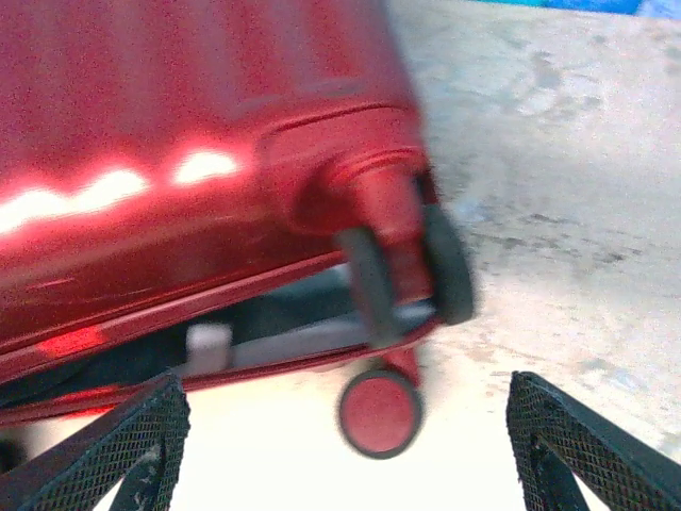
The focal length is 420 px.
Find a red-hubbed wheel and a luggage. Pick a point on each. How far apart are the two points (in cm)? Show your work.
Red-hubbed wheel: pixel (380, 413), depth ≈ 26.7 cm
Luggage: pixel (160, 128), depth ≈ 15.7 cm
Offset in the image plane ≈ 17.7 cm
Depth offset = 26.7 − 15.7 = 11.0 cm
Total distance = √(offset in the image plane² + depth offset²) = √(17.7² + 11.0²) = 20.8 cm
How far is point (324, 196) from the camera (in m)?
0.176
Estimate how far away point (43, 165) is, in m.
0.153
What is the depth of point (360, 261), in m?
0.169
